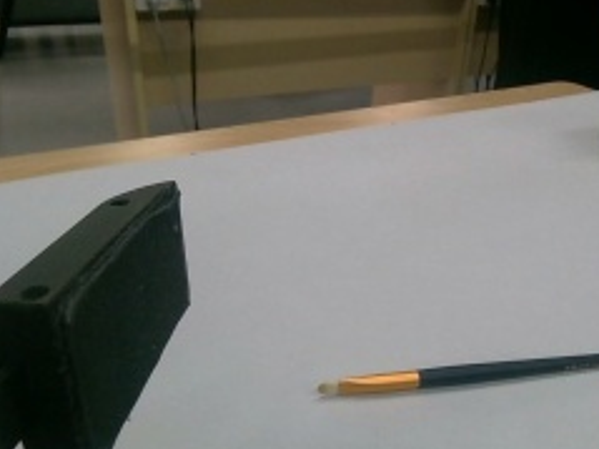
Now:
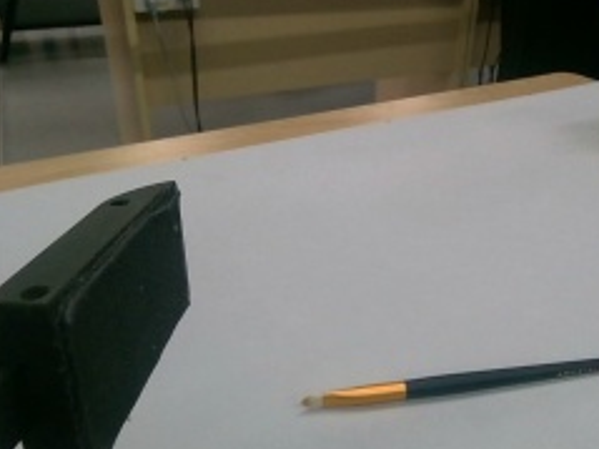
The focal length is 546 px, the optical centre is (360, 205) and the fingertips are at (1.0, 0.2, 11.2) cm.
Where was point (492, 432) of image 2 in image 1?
[503, 421]
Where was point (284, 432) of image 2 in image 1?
[299, 419]
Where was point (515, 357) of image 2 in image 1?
[522, 350]
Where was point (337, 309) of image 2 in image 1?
[346, 302]
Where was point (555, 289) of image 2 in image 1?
[559, 288]
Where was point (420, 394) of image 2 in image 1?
[433, 383]
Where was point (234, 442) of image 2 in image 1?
[250, 427]
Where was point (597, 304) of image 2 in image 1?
out of view
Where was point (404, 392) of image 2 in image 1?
[418, 381]
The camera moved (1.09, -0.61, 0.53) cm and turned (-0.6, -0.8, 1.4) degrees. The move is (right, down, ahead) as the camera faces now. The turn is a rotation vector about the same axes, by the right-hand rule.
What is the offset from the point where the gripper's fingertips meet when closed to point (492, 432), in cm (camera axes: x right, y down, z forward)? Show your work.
Match in image 1: (503, 421)
Lens distortion: small
Without the rotation = (503, 421) rotated by (0.6, 0.8, -1.4) degrees = (516, 412)
Parallax in x = 516 - 492 = 24 px
Pixels from centre = 516 - 360 = 156 px
Depth = (focal length · move right - pixels from centre · move ahead) / parallax = (546 · 1.09 - 156 · 0.53) / 24 = (595.14 - 82.68) / 24 = 512.46 / 24 = 21.4 cm
Right of the camera = (x - centre x) · depth / focal length = (492 - 360) · 21.4 / 546 = 5.2 cm
Down from the camera = (y - centre y) · depth / focal length = (432 - 205) · 21.4 / 546 = 8.9 cm
Offset = (right, down, depth) - fingertips = (5.2, 8.9, 21.4) - (1.0, 0.2, 11.2) = (4.2, 8.7, 10.2) cm
If I closed now, would that point be between the fingertips? no
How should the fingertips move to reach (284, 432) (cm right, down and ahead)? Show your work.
Match in image 1: (299, 419)
Lens distortion: small
Without the rotation = (299, 419) rotated by (0.6, 0.8, -1.4) degrees = (312, 413)
Parallax in x = 312 - 284 = 28 px
Pixels from centre = 312 - 360 = -48 px
Depth = (focal length · move right - pixels from centre · move ahead) / parallax = (546 · 1.09 - (-48) · 0.53) / 28 = (595.14 - (-25.44)) / 28 = 620.58 / 28 = 22.2 cm
Right of the camera = (x - centre x) · depth / focal length = (284 - 360) · 22.2 / 546 = -3.1 cm
Down from the camera = (y - centre y) · depth / focal length = (432 - 205) · 22.2 / 546 = 9.2 cm
Offset = (right, down, depth) - fingertips = (-3.1, 9.2, 22.2) - (1.0, 0.2, 11.2) = (-4.1, 9.0, 11.0) cm
If I closed now, would that point be between the fingertips? no
